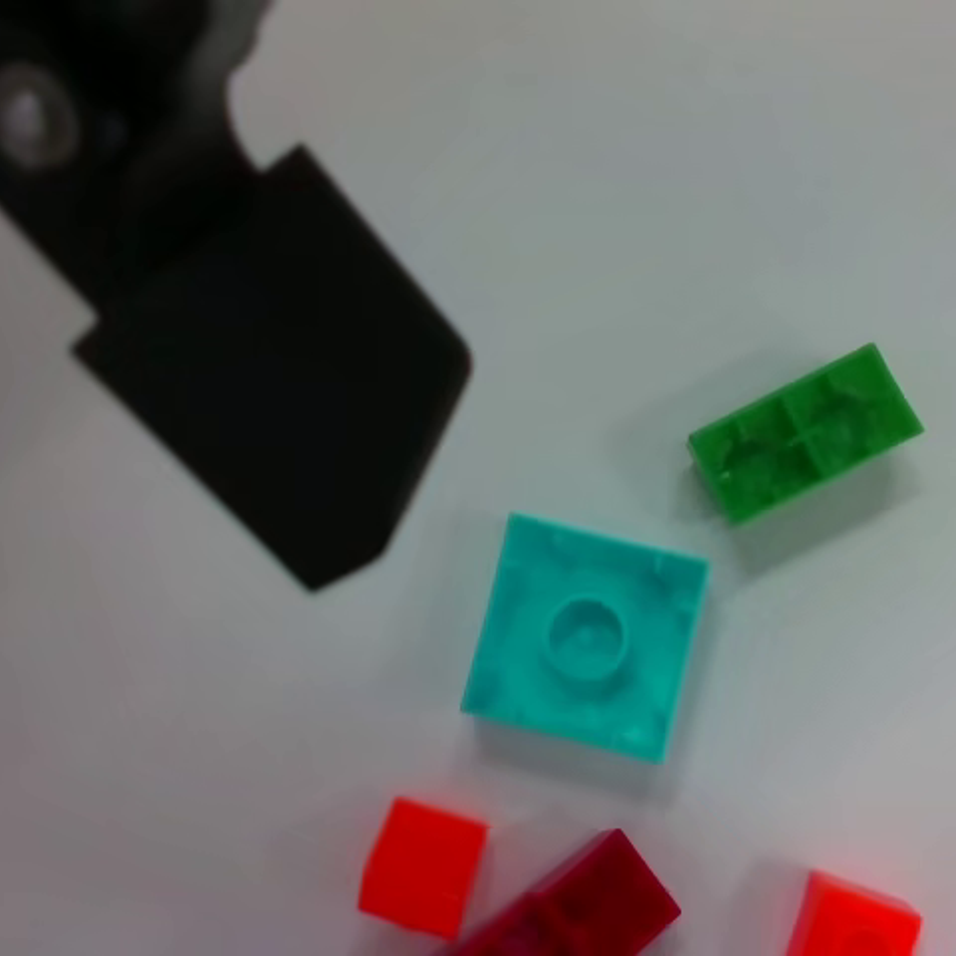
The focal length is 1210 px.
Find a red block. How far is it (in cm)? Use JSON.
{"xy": [425, 857], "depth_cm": 18.3}
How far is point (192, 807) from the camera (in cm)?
19.5
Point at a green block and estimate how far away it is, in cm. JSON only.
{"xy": [845, 413], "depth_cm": 18.6}
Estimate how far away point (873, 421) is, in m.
0.186
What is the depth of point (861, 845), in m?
0.190
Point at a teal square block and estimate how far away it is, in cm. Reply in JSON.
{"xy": [592, 616], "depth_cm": 18.8}
